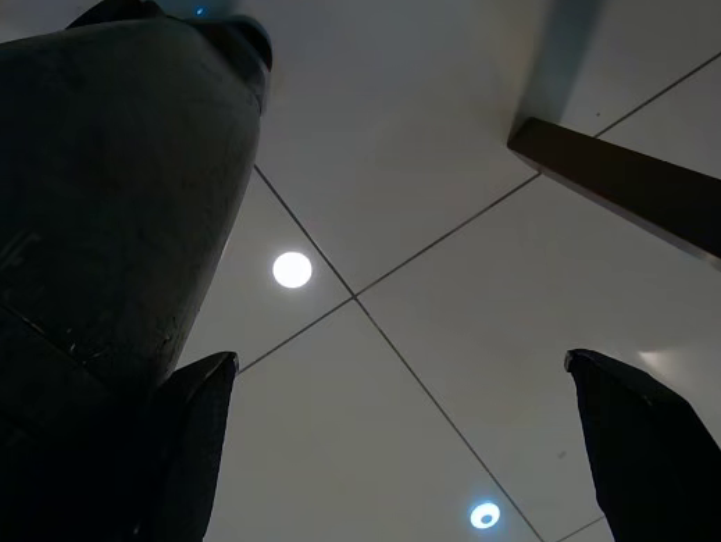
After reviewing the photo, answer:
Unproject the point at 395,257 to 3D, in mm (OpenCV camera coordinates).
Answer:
(41, -15, 674)

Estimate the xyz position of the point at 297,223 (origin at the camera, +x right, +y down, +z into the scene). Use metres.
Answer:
(-0.073, -0.055, 0.652)

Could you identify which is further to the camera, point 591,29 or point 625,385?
point 591,29

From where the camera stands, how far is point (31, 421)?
0.247 feet

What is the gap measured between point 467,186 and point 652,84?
0.214 metres

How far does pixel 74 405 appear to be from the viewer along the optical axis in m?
0.081

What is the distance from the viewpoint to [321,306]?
69.3cm

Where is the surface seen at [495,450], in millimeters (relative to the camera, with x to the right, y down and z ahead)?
(189, 253, 782)

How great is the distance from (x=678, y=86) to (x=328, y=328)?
46.6 centimetres

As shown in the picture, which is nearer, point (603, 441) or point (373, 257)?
point (603, 441)

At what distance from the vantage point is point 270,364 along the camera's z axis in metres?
0.709

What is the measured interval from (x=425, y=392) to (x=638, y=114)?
41.4 centimetres

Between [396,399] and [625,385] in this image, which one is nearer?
[625,385]

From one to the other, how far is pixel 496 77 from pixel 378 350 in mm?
346

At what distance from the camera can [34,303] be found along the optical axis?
0.256 ft

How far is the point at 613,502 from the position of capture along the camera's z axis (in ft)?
0.304

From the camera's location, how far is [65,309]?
0.082m

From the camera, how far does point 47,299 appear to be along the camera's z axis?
3.13 inches

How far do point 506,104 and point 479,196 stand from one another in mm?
105

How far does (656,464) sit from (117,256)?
0.291ft

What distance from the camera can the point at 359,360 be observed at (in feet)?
2.341
